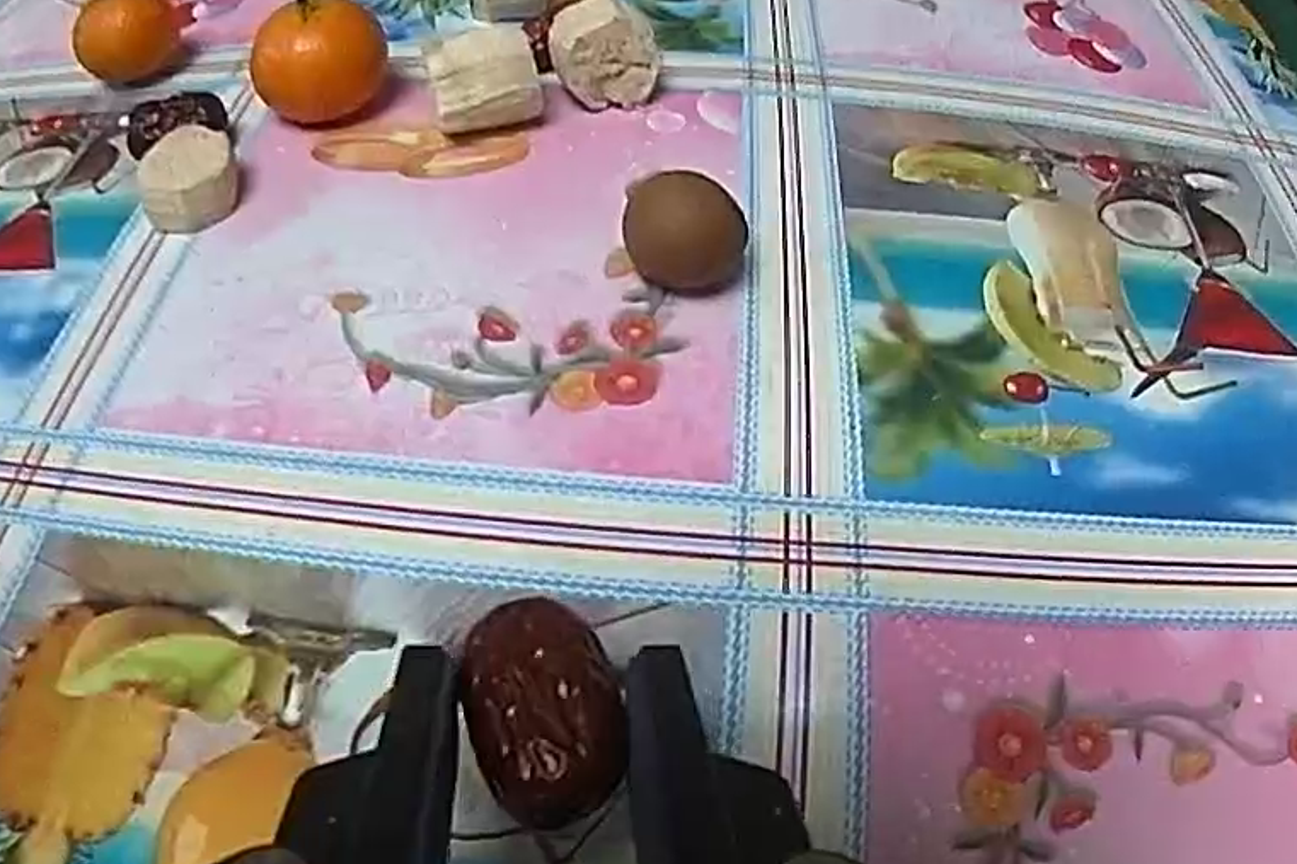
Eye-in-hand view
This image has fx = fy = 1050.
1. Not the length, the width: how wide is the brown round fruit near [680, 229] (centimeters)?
2.4
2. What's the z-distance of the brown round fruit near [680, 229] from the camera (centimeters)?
19.8
